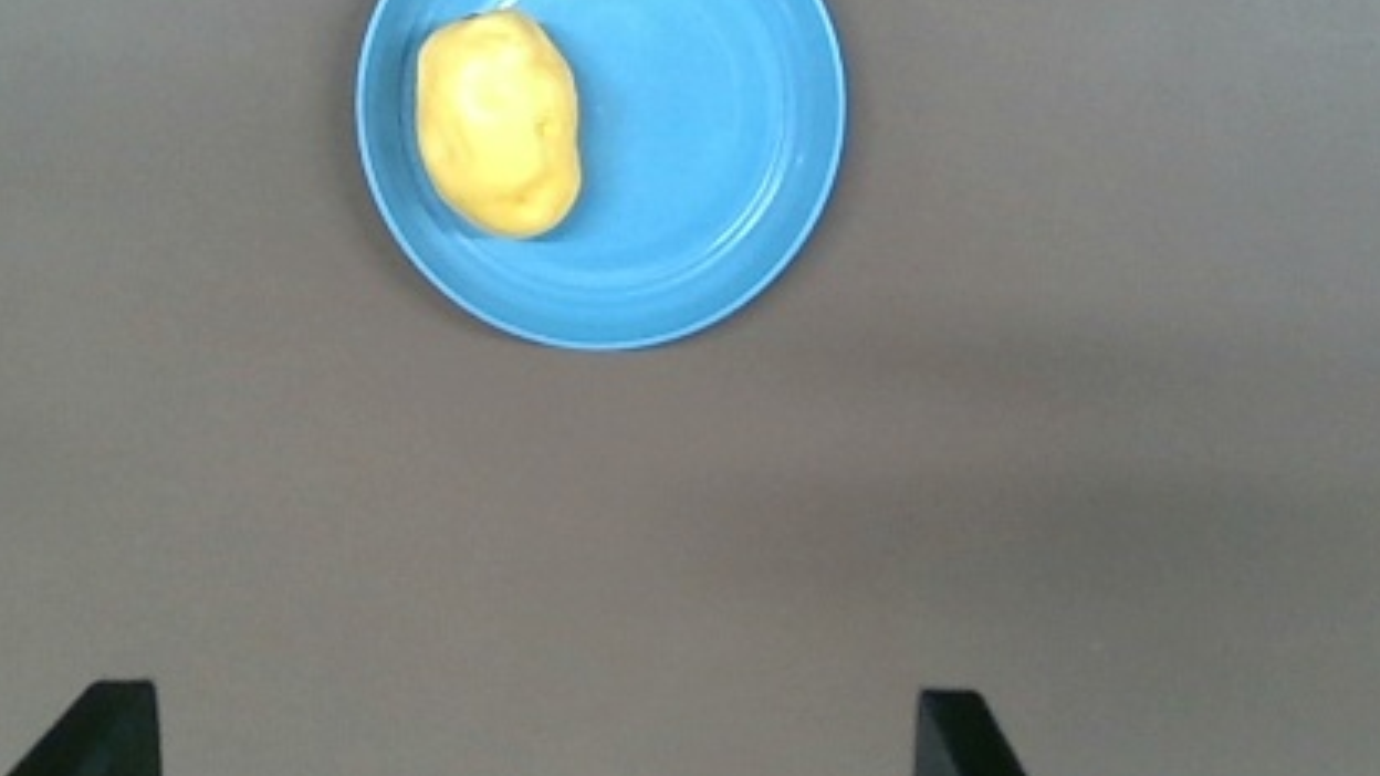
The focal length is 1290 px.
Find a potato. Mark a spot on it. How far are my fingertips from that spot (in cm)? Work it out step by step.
Where the fingertips would meet: pixel (550, 714), depth ~ 16.4 cm
Potato: pixel (499, 121), depth ~ 49.1 cm
Ahead = object depth - fingertip depth = 49.1 - 16.4 = 32.7 cm
Right of the fingertips ~ -4.1 cm
Down from the fingertips ~ -10.8 cm
Total distance = sqrt(ahead**2 + right**2 + down**2) = sqrt(32.7**2 + (-4.1)**2 + (-10.8)**2) = 34.7 cm
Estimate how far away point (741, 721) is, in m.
0.598
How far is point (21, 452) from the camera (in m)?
0.562
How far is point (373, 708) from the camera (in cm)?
59.0
